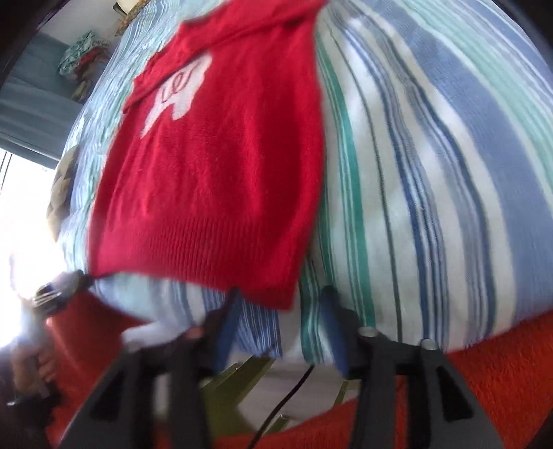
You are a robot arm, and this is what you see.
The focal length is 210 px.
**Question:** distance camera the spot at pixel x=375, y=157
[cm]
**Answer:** Looks like 11.0 cm.

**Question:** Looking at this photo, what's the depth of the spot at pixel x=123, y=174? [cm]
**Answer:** Roughly 21.5 cm from the viewpoint.

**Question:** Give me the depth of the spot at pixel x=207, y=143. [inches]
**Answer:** About 6.1 in from the camera.

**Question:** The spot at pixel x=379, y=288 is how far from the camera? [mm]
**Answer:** It's 101 mm away.

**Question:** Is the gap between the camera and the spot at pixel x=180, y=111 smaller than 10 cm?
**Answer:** no

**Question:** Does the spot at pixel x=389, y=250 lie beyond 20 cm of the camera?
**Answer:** no

